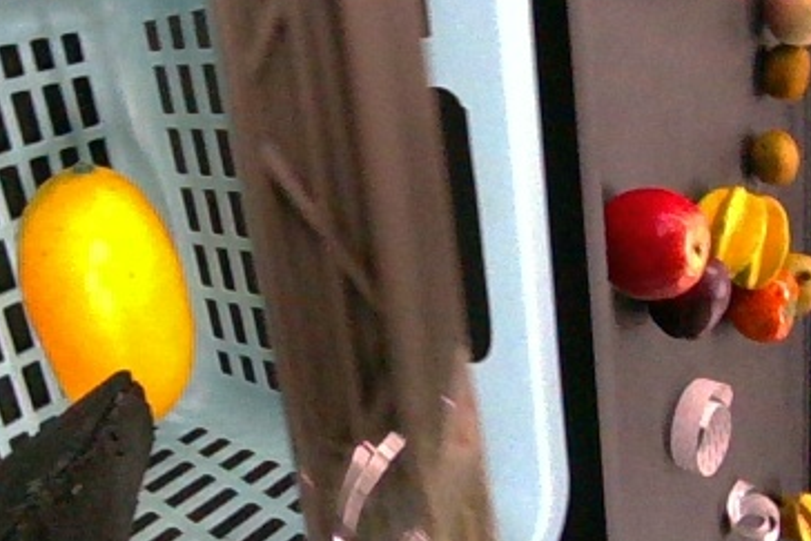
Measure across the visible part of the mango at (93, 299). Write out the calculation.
Physical size ≈ 6.0 cm
Edge pixels: (27, 316), (184, 277)
Size in pixels = √((184 - 27)² + (316 - 277)²) = 162 px
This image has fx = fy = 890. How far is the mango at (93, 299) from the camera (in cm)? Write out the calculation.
Depth = focal length · physical size / size in pixels = 890 · 6.0 / 162 = 33.0 cm
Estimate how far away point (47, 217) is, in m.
0.33
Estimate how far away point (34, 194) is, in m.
0.34
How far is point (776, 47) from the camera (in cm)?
104.4
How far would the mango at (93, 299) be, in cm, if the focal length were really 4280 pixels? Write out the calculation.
Depth = focal length · physical size / size in pixels = 4280 · 6.0 / 162 = 158.5 cm
